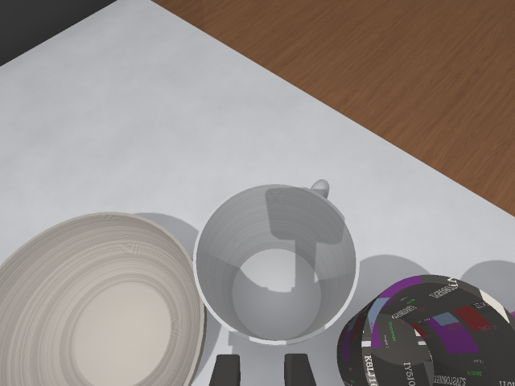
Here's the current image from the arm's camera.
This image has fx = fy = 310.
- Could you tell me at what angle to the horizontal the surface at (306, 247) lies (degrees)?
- 85 degrees.
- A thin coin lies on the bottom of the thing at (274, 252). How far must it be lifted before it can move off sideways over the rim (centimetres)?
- 11.5 cm.
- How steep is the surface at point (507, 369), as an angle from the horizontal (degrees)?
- 88 degrees.
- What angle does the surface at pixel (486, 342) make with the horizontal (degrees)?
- 88 degrees.
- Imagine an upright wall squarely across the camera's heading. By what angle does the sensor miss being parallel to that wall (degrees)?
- 62 degrees.
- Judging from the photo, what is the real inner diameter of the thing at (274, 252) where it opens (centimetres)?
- 9.1 cm.
